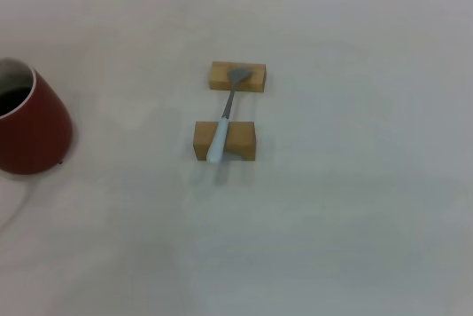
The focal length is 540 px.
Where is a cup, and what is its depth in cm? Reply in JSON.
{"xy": [36, 128], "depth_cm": 50.1}
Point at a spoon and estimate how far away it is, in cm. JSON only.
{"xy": [239, 75], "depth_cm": 58.6}
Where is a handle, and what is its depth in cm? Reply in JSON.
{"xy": [217, 146], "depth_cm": 52.1}
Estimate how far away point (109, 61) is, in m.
0.62
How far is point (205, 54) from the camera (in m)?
0.62
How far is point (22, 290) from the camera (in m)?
0.49
